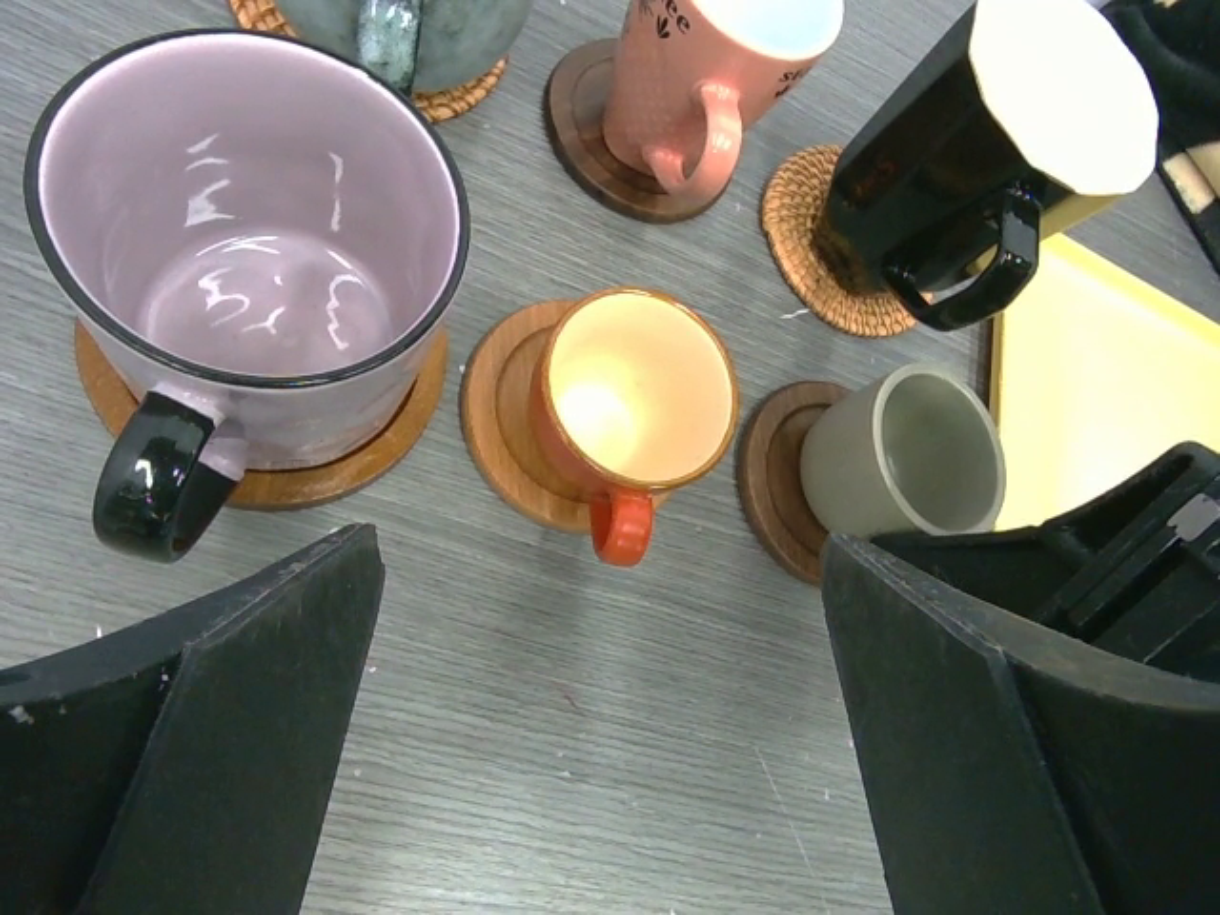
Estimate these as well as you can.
The purple mug near <248, 210> is at a depth of 0.216 m.
A gripper closing on the tiny orange cup near <633, 391> needs an opening of about 0.059 m.
